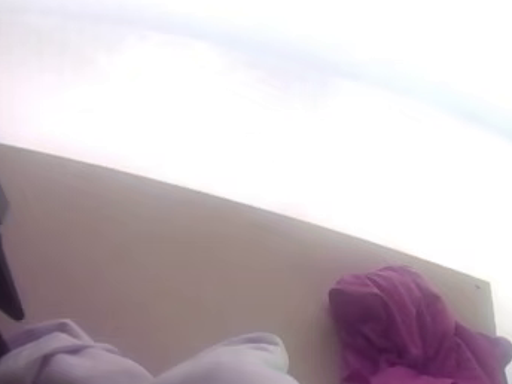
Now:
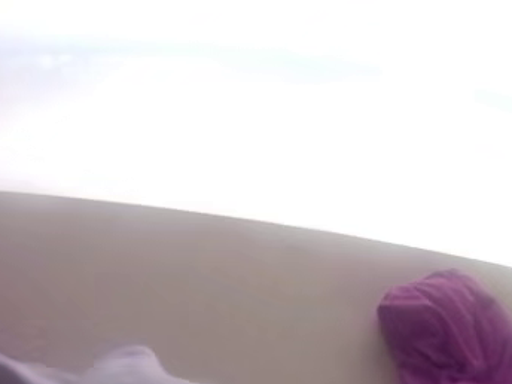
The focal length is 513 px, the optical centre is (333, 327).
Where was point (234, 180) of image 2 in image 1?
[211, 160]
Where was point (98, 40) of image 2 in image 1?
[104, 10]
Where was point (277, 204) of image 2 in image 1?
[249, 187]
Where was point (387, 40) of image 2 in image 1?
[374, 47]
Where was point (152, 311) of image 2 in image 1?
[122, 270]
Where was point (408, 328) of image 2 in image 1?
[355, 312]
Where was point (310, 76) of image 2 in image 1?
[297, 71]
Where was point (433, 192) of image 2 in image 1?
[397, 194]
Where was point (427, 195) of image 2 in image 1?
[391, 196]
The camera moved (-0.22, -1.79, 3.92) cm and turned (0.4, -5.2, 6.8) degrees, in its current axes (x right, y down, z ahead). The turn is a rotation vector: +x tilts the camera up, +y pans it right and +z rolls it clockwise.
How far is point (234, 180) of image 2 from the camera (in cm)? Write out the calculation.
In image 1: (211, 160)
Lens distortion: too large to triangulate
Depth by eye ≈ 75.6 cm
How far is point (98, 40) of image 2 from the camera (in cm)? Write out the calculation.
In image 1: (104, 10)
Lens distortion: too large to triangulate
Depth by eye ≈ 59.4 cm
